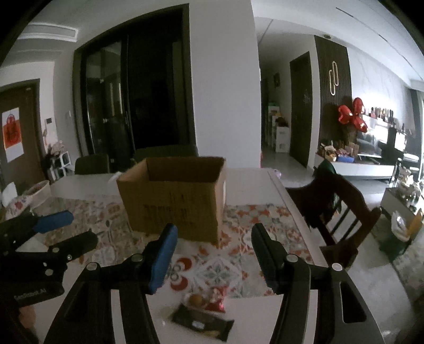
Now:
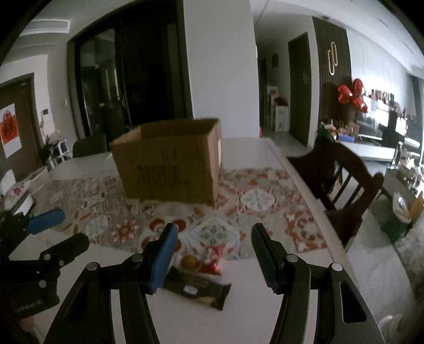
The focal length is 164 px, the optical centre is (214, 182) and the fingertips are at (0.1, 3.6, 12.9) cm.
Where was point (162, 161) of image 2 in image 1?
[169, 203]
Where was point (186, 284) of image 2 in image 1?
[194, 320]
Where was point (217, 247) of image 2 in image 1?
[221, 288]
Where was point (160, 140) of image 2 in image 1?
[168, 184]
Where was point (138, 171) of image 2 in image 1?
[145, 209]
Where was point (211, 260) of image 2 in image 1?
[217, 300]
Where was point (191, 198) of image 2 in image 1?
[197, 237]
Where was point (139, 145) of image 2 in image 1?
[146, 186]
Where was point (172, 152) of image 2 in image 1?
[180, 197]
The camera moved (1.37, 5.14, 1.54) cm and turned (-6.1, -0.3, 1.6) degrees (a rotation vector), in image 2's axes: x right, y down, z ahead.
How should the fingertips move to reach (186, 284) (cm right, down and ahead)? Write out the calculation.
Match in image 1: (194, 320)
Lens distortion: significant, but it mostly cancels in the depth
With the camera's turn undone = (194, 320) rotated by (6.1, 0.3, -1.6) degrees = (200, 293)
Parallax in x = 200 - 186 = 14 px
Pixels from centre = 200 - 214 = -14 px
Depth = (focal length * move right - pixels from centre * move ahead) / parallax = (164 * 1.37 - (-14) * 1.54) / 14 = (224.68 - (-21.56)) / 14 = 246.24 / 14 = 17.6 cm
Right of the camera ≈ -3.5 cm
Down from the camera ≈ 12.9 cm
From the fingertips = (right, down, depth) - fingertips = (-3.5, 12.9, 17.6) - (0.1, 3.6, 12.9) = (-3.6, 9.3, 4.7) cm
Between the fingers? no
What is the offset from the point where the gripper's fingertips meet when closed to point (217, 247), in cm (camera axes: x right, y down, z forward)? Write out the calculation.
Match in image 1: (221, 288)
Lens distortion: too large to triangulate
Estimated depth ≈ 23.1 cm
Right of the camera ≈ 0.4 cm
Down from the camera ≈ 9.7 cm
From the fingertips = (right, down, depth) - fingertips = (0.4, 9.7, 23.1) - (0.1, 3.6, 12.9) = (0.3, 6.1, 10.2) cm
Between the fingers? no
